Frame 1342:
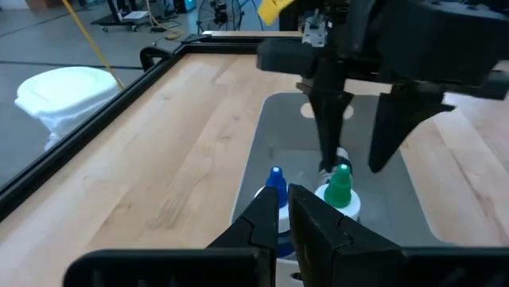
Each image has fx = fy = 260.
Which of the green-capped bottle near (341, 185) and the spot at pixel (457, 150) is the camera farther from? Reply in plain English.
When the green-capped bottle near (341, 185) and the spot at pixel (457, 150) are compared by camera distance, the farther is the spot at pixel (457, 150).
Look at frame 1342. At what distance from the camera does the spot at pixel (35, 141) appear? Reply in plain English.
The spot at pixel (35, 141) appears at a camera distance of 1874 mm.
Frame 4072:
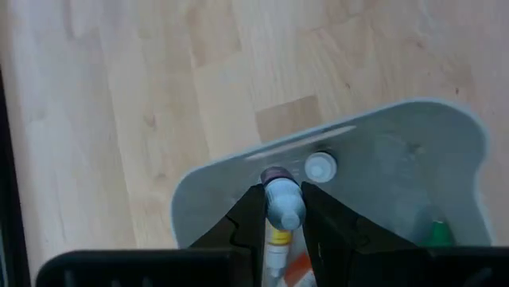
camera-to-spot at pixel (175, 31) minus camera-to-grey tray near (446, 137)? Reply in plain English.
Taking the grey tray near (446, 137) as the reference, the spot at pixel (175, 31) is farther away by 82 mm.
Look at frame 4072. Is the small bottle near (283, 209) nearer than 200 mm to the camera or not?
Yes.
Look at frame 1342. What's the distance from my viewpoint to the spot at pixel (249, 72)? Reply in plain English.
Relative to the camera, the spot at pixel (249, 72) sits at a depth of 533 mm.
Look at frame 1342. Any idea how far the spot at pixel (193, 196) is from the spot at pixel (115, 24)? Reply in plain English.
A string stretched from the spot at pixel (193, 196) to the spot at pixel (115, 24) would measure 4752 mm.
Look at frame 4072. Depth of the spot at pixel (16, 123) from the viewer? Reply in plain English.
The z-distance from the camera to the spot at pixel (16, 123) is 289 mm.
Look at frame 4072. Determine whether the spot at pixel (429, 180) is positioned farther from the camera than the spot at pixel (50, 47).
No.
